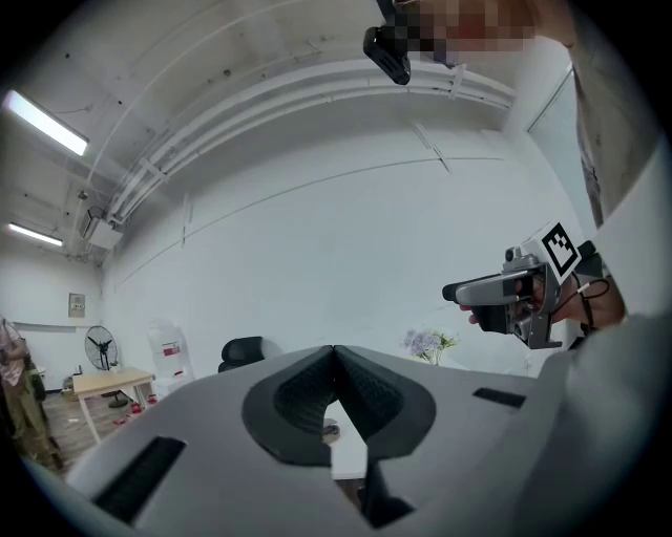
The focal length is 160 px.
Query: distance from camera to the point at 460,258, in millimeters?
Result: Roughly 884 mm.
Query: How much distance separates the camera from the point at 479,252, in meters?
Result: The camera is 0.869 m from the point at 479,252.
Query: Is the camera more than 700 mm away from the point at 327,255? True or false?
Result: True
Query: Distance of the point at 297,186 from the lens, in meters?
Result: Around 1.145 m.
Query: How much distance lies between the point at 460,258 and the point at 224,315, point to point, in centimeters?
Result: Best guess: 170.9 cm.
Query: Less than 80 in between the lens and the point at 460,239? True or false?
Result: True
